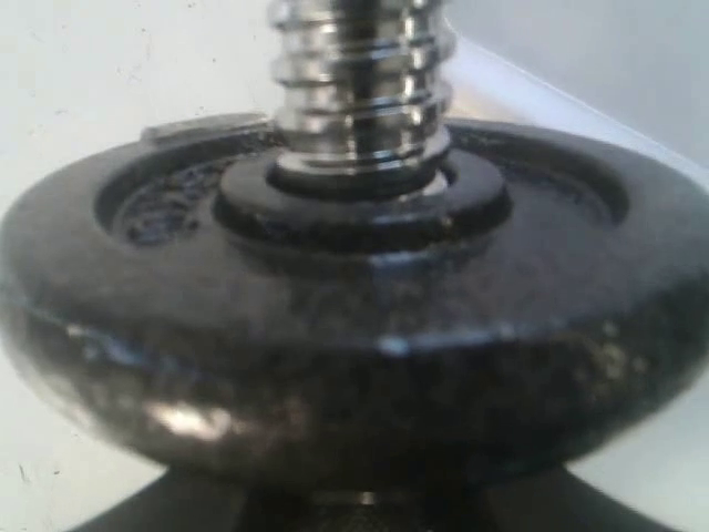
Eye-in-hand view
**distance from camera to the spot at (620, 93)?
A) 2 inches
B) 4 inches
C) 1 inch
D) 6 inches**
D

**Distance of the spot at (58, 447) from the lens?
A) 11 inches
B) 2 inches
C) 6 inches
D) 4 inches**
C

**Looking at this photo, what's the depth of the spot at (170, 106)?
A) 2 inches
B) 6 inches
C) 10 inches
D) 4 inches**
B

